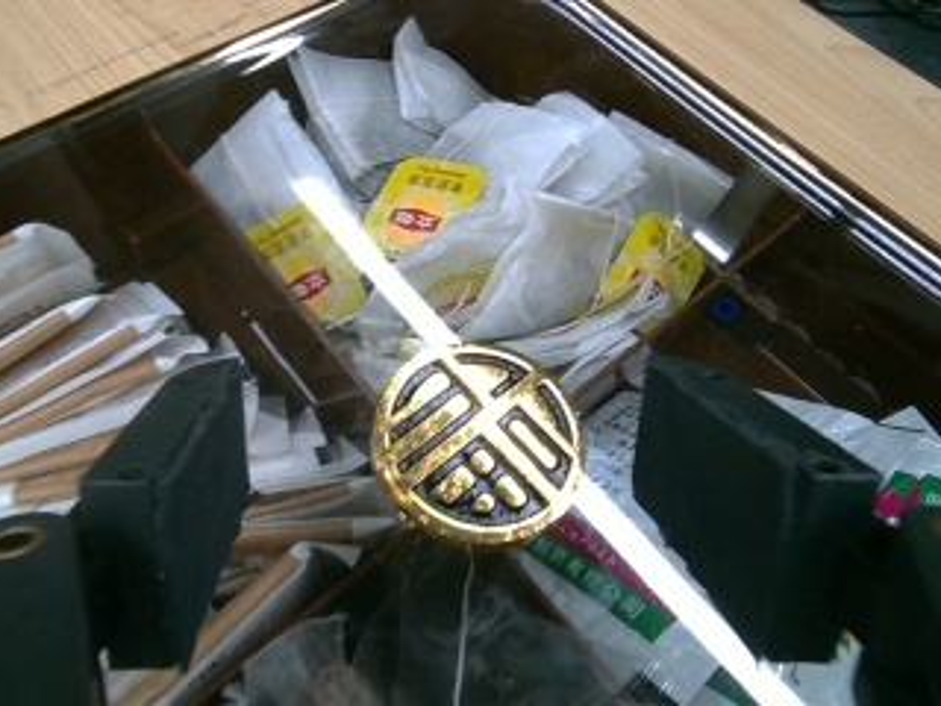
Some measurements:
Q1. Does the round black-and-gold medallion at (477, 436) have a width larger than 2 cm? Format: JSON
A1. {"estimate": true}

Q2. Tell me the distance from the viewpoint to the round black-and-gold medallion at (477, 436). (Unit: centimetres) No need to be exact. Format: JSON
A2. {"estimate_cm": 10}

